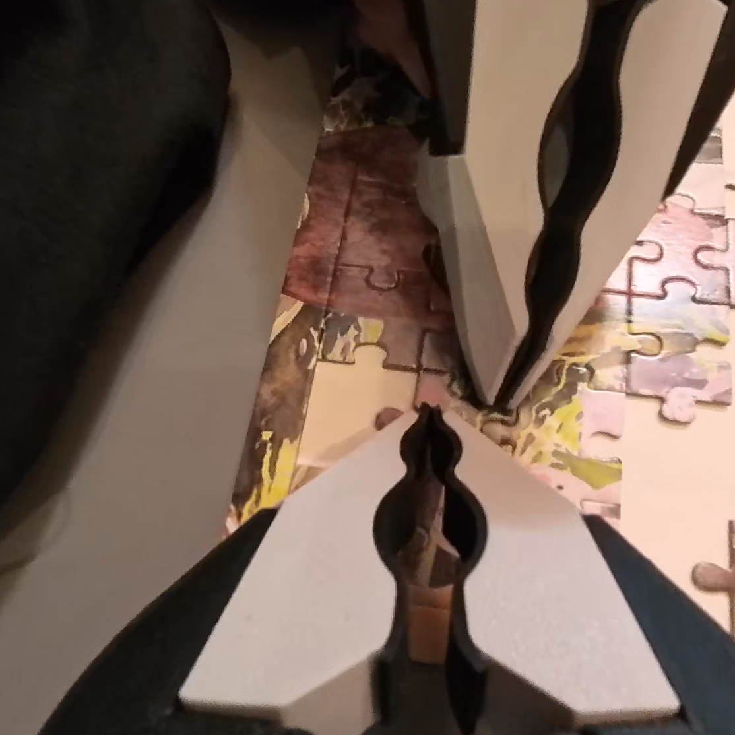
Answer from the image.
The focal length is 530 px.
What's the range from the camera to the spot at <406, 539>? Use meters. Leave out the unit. 0.104
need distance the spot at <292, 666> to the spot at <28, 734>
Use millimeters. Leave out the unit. 118
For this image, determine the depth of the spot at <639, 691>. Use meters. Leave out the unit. 0.056
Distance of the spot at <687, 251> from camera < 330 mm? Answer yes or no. Yes.
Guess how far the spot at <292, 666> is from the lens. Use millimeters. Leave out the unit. 64
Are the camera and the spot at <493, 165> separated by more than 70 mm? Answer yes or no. Yes.
